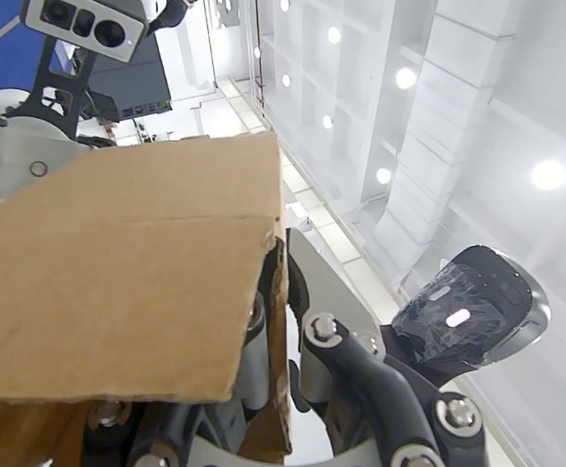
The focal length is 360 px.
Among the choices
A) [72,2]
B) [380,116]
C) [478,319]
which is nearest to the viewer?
[72,2]

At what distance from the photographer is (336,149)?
5935mm

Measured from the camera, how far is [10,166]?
0.183 meters

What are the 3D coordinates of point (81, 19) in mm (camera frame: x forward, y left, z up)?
(203, 118, 126)

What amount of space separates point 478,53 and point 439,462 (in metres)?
4.027

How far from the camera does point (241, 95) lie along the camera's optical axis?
745.0cm

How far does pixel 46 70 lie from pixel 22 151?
8.9 cm

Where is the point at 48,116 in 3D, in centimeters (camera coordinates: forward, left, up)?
(25.2, 16.9, 8.4)

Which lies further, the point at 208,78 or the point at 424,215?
the point at 208,78

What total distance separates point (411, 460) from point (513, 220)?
4.373m

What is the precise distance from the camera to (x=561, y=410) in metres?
3.664

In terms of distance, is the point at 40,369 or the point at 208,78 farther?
the point at 208,78

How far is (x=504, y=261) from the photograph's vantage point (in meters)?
0.527

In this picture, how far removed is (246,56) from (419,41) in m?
4.222

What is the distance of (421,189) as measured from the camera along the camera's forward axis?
433.8 cm

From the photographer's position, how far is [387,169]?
529.6 cm

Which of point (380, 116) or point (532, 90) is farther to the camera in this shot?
point (380, 116)

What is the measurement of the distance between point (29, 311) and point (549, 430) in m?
5.343

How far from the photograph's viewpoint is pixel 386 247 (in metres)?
5.254

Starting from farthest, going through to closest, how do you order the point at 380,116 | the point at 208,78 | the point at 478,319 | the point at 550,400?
the point at 208,78
the point at 380,116
the point at 550,400
the point at 478,319

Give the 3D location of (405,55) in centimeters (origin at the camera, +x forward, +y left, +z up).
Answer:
(425.9, -147.8, 214.6)

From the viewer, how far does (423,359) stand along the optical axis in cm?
55.2

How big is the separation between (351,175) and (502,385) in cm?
356.7
